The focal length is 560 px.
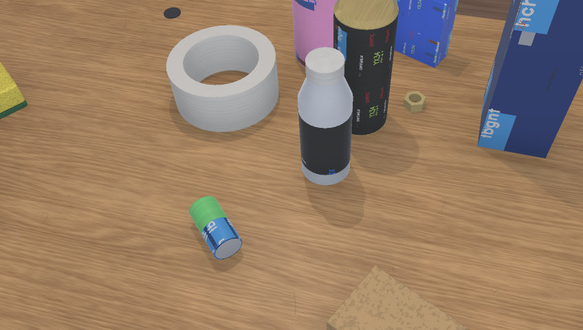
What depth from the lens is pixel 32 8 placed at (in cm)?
71.1

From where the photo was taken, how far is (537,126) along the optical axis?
0.49 m

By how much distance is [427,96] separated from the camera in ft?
1.88

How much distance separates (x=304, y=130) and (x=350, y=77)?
0.217 ft

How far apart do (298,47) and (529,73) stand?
23.8 cm

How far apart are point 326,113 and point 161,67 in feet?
0.86

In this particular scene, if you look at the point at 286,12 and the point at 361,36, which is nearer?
the point at 361,36

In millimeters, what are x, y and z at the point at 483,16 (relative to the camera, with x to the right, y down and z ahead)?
(292, -226, 847)

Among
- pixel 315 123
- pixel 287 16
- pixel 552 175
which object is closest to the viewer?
pixel 315 123

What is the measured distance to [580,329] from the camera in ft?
1.35

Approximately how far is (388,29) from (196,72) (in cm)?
23.0

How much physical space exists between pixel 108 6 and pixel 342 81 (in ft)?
1.34

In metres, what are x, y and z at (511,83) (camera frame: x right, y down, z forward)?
(0.182, -0.067, 0.462)

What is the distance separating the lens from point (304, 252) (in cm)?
46.5

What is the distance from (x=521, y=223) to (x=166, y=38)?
0.44 m

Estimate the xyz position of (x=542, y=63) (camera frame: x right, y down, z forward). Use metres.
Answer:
(0.198, -0.080, 0.439)

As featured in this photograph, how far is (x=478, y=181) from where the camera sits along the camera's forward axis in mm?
502

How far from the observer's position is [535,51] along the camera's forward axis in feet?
1.42

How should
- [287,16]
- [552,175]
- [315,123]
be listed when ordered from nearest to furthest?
[315,123]
[552,175]
[287,16]

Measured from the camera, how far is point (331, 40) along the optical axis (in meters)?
0.56

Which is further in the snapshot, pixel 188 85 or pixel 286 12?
pixel 286 12

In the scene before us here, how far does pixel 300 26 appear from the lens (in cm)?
56.6

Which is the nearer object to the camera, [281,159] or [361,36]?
[361,36]
